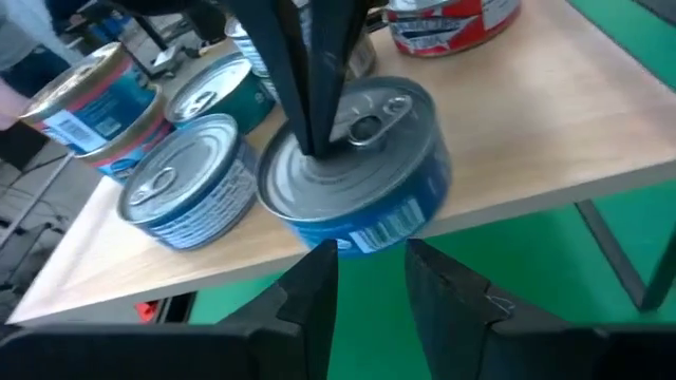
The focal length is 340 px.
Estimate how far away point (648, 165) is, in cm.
12.2
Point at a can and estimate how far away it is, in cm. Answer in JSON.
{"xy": [90, 103], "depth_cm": 23.4}
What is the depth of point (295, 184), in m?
0.152
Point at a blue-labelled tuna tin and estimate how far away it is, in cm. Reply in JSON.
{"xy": [360, 196], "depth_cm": 13.0}
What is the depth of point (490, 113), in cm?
17.0
